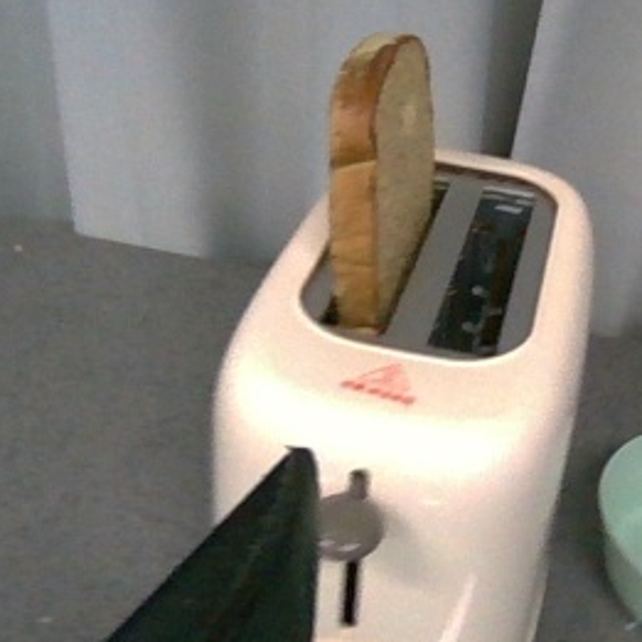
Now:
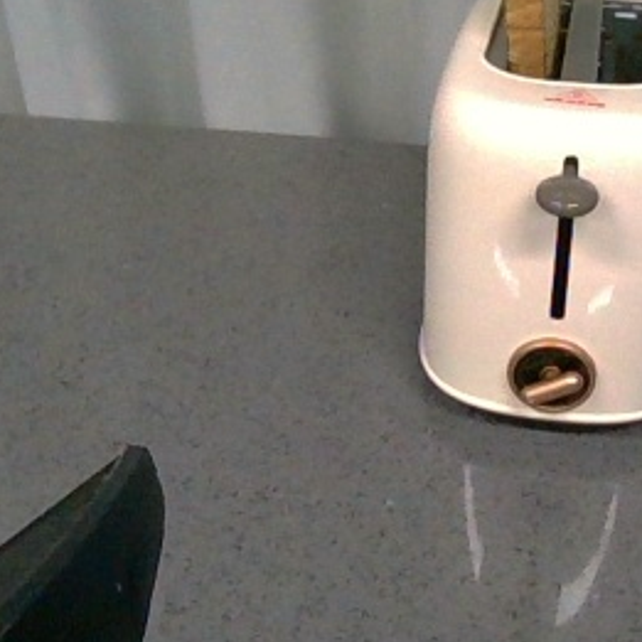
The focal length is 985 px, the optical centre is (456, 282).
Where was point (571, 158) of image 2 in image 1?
[361, 472]
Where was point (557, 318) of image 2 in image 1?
[348, 626]
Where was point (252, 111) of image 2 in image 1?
[123, 221]
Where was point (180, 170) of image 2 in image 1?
[28, 289]
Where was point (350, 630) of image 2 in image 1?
out of view
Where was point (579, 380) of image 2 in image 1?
out of view
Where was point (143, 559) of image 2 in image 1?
on the gripper
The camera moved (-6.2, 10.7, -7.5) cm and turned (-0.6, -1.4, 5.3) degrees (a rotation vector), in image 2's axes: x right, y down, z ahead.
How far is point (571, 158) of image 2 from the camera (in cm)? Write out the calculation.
Same point in image 1: (361, 472)
Lens distortion: small
Without the rotation = (361, 472) rotated by (0.6, 1.4, -5.3) degrees = (403, 468)
Parallax in y = 468 − 158 = 310 px
Pixels from centre = 468 − 282 = 186 px
Depth = (focal length × move down − pixels from centre × move ahead) ÷ parallax = (985 × 10.7 − 186 × (-7.5)) ÷ 310 = (10539.5 − (-1395)) ÷ 310 = 11934.5 ÷ 310 = 38.5 cm
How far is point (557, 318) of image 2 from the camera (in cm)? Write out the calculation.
Same point in image 1: (348, 626)
Lens distortion: small
Without the rotation = (348, 626) rotated by (0.6, 1.4, -5.3) degrees = (404, 621)
Parallax in y = 621 − 318 = 303 px
Pixels from centre = 621 − 282 = 339 px
Depth = (focal length × move down − pixels from centre × move ahead) ÷ parallax = (985 × 10.7 − 339 × (-7.5)) ÷ 303 = (10539.5 − (-2542.5)) ÷ 303 = 13082 ÷ 303 = 43.2 cm
